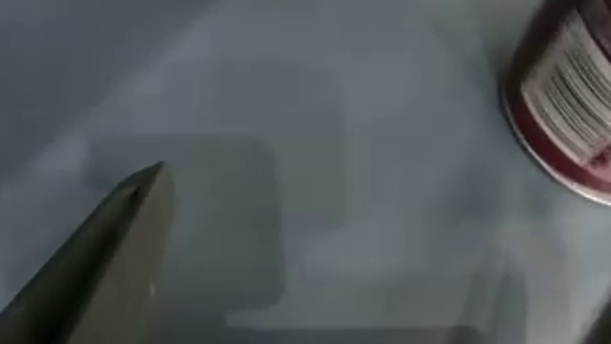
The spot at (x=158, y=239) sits 4.6 inches from the camera.
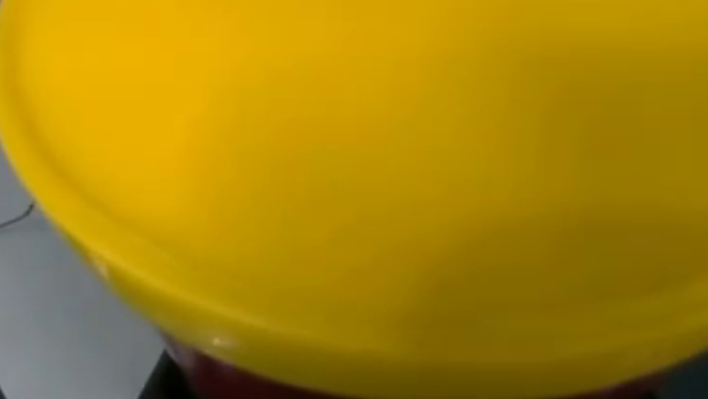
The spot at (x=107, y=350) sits 48.1 inches from the camera.
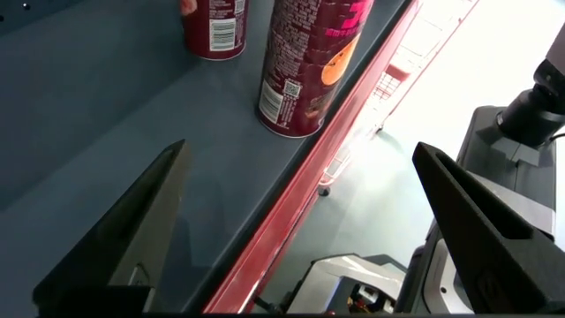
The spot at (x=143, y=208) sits 3.4 inches from the camera.
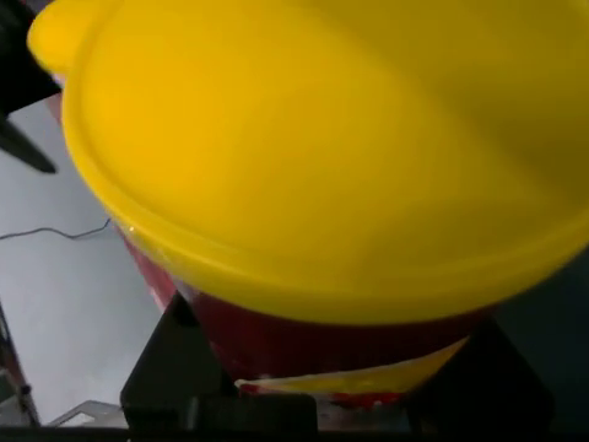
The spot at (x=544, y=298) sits 12.1 inches from the camera.
